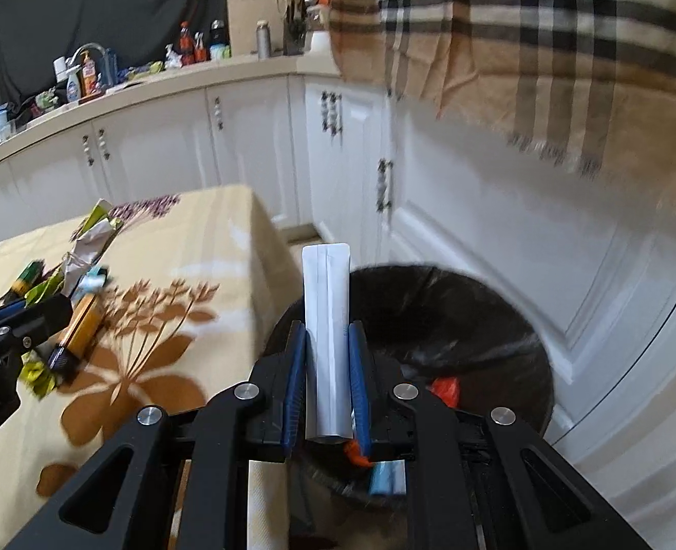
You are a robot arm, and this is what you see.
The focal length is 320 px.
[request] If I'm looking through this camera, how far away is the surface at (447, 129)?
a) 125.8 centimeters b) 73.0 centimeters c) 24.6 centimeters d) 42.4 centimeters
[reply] d
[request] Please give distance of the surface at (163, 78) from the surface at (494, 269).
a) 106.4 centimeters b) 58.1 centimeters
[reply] a
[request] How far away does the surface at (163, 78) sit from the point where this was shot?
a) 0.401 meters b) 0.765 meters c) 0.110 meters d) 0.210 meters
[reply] b
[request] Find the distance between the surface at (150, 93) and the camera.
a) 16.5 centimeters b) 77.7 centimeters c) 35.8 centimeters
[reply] b
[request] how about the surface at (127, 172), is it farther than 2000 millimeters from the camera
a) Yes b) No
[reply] b
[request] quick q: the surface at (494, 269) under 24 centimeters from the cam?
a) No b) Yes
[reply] a
